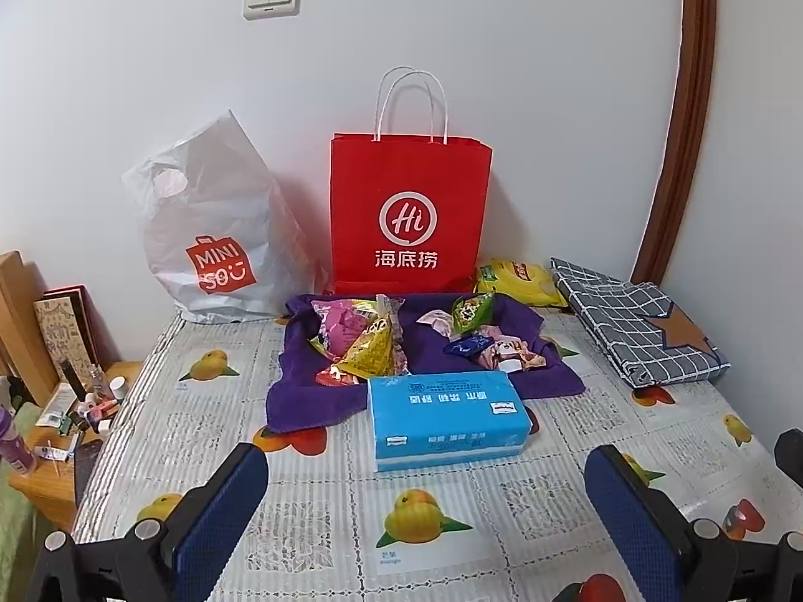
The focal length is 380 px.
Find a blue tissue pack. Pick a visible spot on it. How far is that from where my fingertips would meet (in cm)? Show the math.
Where the fingertips would meet: pixel (425, 437), depth: about 13.1 cm
Blue tissue pack: pixel (448, 418), depth: about 35.6 cm
Forward = object depth - fingertip depth = 35.6 - 13.1 = 22.5 cm
Right of the fingertips: about 2.2 cm
Down from the fingertips: about 4.1 cm
Total distance = sqrt(forward^2 + right^2 + down^2) = sqrt(22.5^2 + 2.2^2 + 4.1^2) = 23.0 cm
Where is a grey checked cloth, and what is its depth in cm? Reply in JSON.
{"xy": [628, 308], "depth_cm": 67.1}
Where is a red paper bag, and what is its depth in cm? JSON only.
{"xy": [407, 199], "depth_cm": 52.3}
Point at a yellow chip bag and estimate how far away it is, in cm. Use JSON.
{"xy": [527, 283], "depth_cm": 66.6}
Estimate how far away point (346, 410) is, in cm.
41.0
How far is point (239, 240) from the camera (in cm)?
46.6
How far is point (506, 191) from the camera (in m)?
0.656
